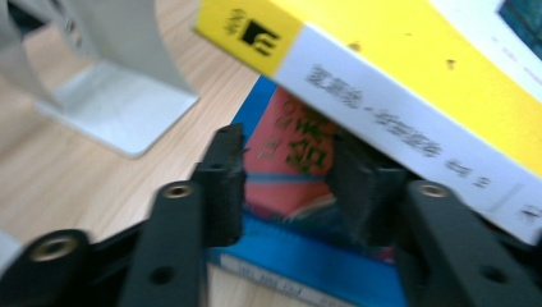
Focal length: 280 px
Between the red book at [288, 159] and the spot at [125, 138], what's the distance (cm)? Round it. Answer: approximately 15cm
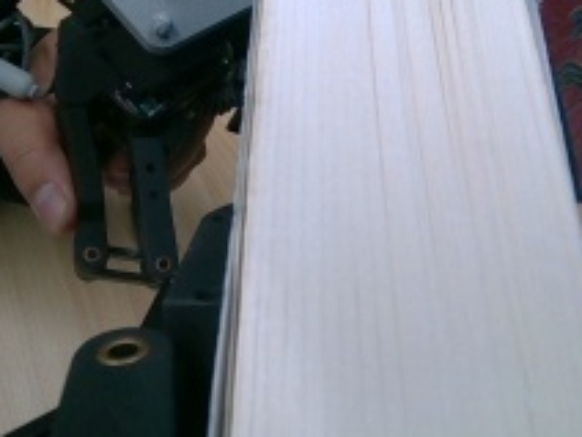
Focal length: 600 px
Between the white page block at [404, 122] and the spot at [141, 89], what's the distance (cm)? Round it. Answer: approximately 13cm
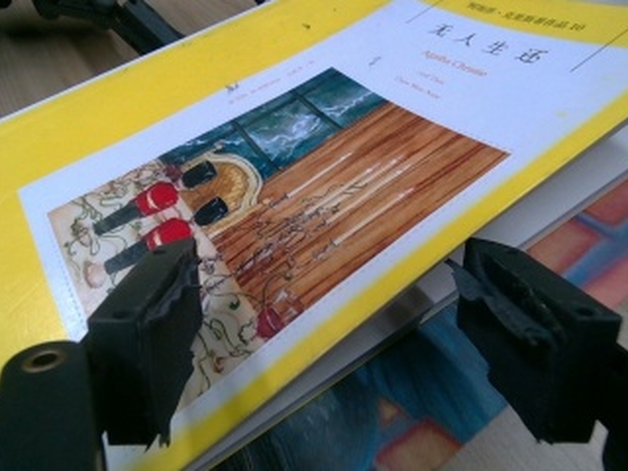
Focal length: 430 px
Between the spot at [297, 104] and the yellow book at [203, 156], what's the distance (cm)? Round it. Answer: approximately 4cm
